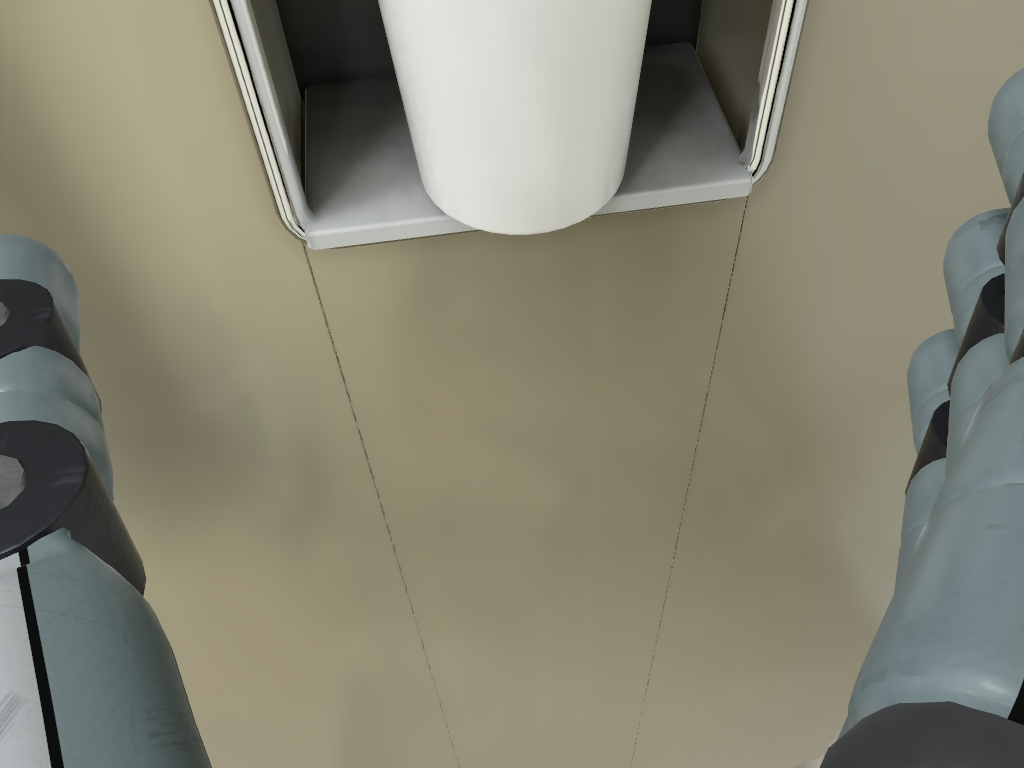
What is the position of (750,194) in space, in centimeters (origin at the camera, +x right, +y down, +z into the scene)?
(7.8, -6.2, 30.4)

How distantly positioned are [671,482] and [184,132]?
27.3 cm

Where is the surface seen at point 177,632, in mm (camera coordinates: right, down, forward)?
(-188, 140, 522)

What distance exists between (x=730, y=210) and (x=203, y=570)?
31.2cm

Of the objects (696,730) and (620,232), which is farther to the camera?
(696,730)

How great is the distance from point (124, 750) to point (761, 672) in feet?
2.255

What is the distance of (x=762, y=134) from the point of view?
0.278 metres

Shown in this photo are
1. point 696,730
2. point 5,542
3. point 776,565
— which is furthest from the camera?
point 696,730

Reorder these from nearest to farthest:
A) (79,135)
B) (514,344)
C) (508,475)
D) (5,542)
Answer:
(5,542), (79,135), (514,344), (508,475)

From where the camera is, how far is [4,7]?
22.7 cm

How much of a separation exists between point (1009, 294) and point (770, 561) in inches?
18.88

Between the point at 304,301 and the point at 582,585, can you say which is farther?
the point at 582,585

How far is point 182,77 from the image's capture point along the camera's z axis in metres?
0.245

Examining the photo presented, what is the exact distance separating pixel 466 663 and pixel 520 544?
15.0 cm

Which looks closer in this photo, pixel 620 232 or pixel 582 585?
pixel 620 232

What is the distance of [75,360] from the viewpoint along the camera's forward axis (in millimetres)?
109

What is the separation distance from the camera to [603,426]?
39.5cm

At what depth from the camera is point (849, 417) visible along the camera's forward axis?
0.428 meters

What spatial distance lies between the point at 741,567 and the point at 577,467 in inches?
6.64

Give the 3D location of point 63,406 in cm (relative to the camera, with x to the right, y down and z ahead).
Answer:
(-4.6, 0.2, 9.5)

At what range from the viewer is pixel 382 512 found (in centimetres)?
42.8

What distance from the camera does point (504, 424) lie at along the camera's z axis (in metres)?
0.383

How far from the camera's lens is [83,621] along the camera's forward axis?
0.073m
